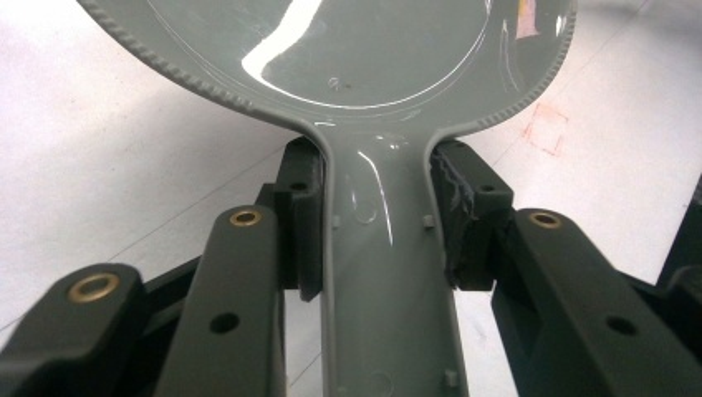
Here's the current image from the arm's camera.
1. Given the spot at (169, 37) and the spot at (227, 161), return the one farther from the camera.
The spot at (227, 161) is the farther one.
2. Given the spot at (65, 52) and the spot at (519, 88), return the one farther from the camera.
The spot at (65, 52) is the farther one.
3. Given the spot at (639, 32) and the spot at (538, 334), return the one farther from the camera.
The spot at (639, 32) is the farther one.
